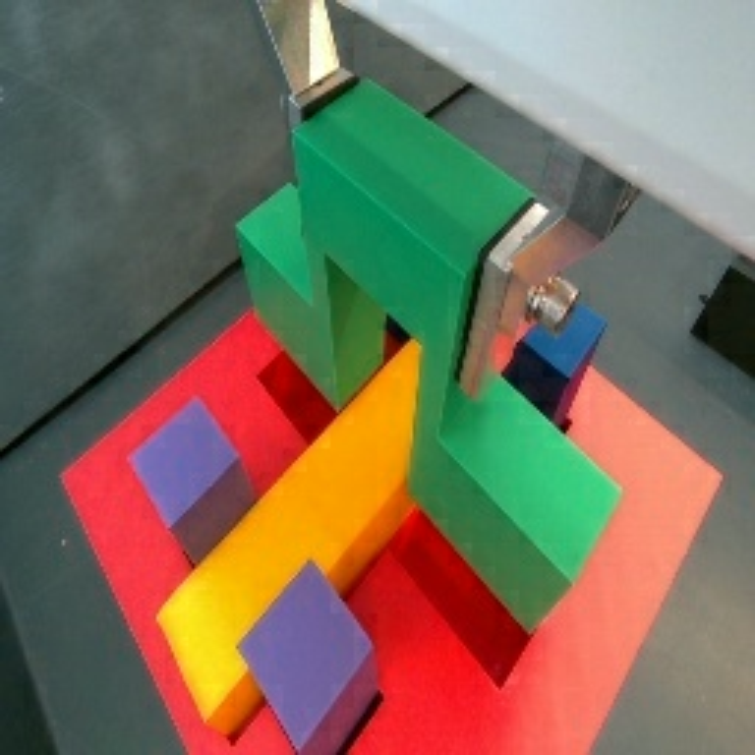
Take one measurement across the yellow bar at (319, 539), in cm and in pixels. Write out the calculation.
Real size ~ 4.9 cm
Edges: (265, 496), (361, 574)
Size in pixels = sqrt((361 - 265)**2 + (574 - 496)**2) = 124 px
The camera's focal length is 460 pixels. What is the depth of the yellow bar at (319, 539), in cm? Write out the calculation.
Distance = focal length * real size / size in pixels = 460 * 4.9 / 124 = 18.2 cm
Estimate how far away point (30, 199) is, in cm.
29.7
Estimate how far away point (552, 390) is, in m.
0.186
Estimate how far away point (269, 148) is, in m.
0.372
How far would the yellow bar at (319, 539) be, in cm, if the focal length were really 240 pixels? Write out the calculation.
Distance = focal length * real size / size in pixels = 240 * 4.9 / 124 = 9.5 cm
